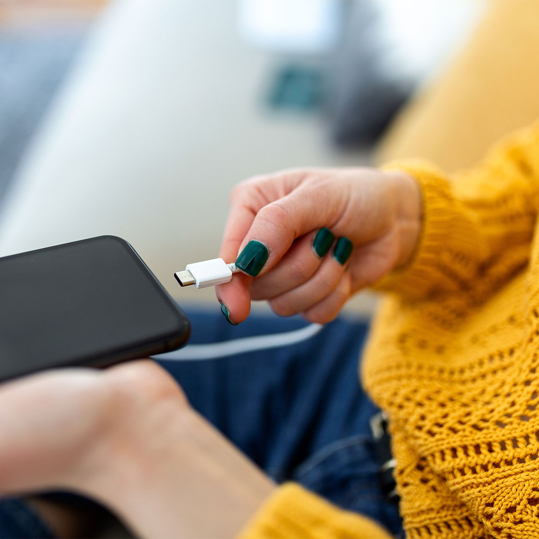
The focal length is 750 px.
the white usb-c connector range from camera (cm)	35
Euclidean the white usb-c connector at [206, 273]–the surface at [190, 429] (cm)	8
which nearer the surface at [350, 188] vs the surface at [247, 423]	surface at [350, 188]
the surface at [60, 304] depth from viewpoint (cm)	33
